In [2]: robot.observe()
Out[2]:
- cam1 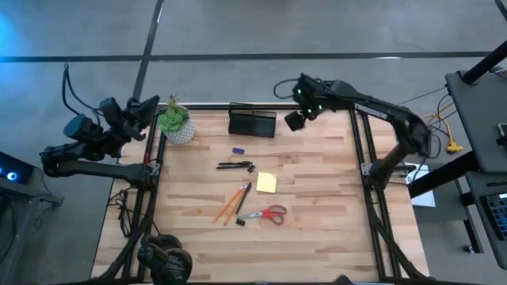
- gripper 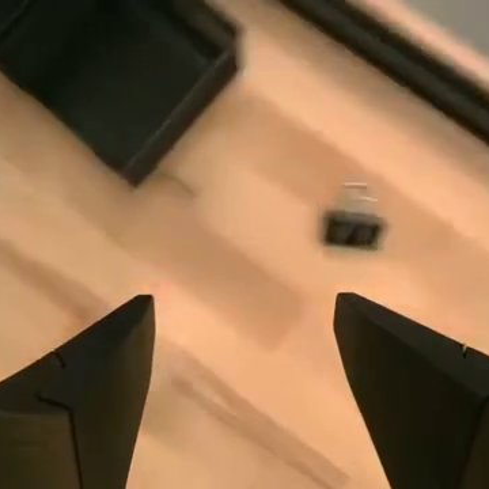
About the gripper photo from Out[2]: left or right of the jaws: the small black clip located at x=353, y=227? right
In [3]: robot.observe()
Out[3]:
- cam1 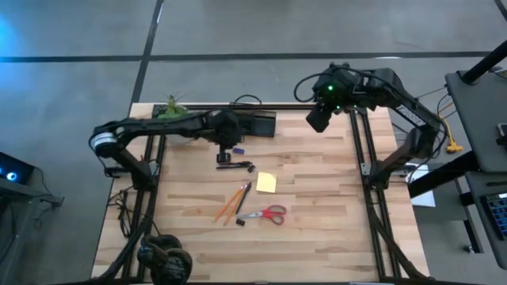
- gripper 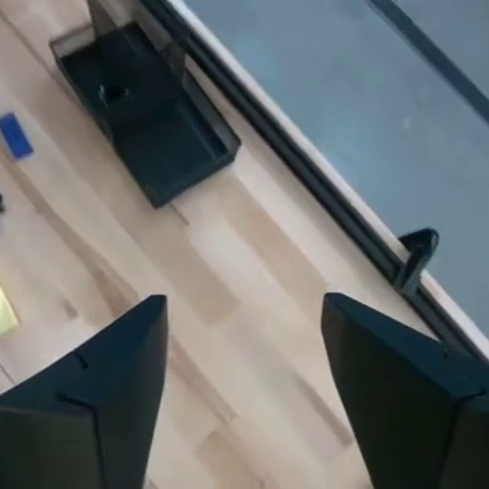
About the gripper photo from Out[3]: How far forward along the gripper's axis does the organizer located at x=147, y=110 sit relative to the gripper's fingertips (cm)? approx. 40 centimeters
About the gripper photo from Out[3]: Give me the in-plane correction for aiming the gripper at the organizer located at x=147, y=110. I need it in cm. left 8 centimeters / up 2 centimeters
